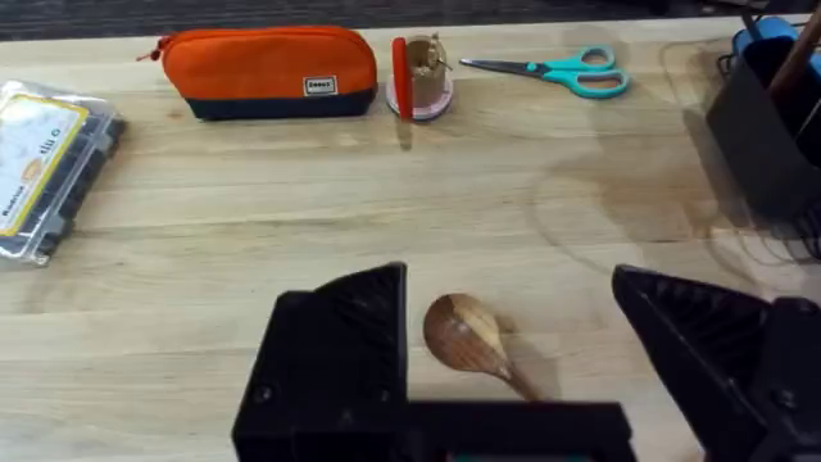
How long is the orange pencil case near x=272, y=72 in actual size (cm)?

22.8

I'm wondering how far the plastic packet near x=60, y=127 is from the spoon near x=463, y=340. (in cm)

49.2

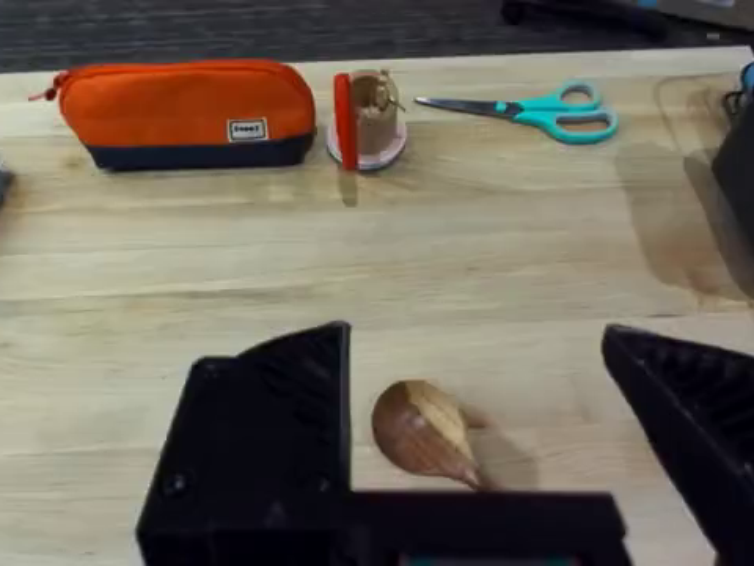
I'm wondering how far the orange pencil case near x=206, y=112 is from the spoon near x=420, y=418. (in cm)

33.0

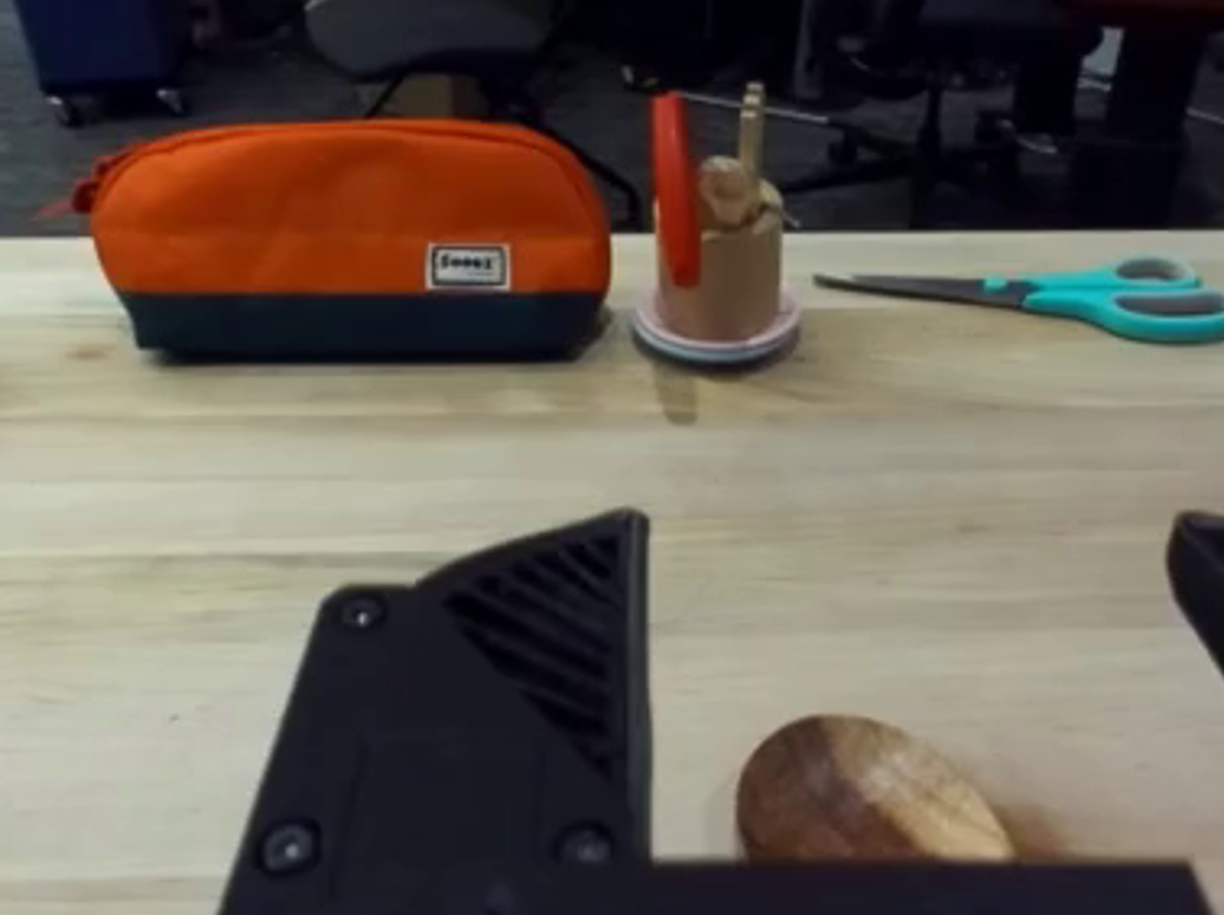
I'm wondering how far the orange pencil case near x=355, y=238 is from the spoon near x=845, y=790. (in cm)

32.3

